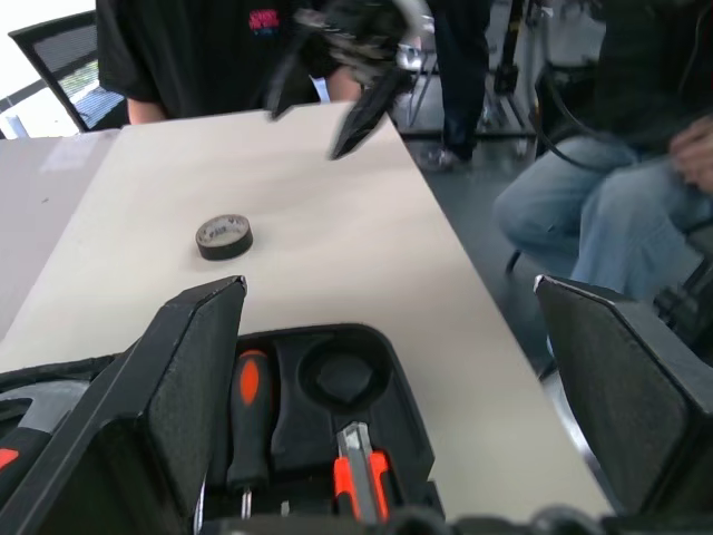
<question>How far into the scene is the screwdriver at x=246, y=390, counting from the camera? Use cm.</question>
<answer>26 centimetres.</answer>
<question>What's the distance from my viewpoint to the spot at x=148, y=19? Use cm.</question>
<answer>Looks like 76 centimetres.</answer>
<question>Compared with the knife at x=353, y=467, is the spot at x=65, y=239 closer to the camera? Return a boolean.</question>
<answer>False</answer>
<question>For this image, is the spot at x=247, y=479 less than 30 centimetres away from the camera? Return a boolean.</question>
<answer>True</answer>
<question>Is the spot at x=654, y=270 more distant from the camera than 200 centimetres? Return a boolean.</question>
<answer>False</answer>
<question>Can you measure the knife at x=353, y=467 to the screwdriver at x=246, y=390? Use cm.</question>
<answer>Around 8 centimetres.</answer>
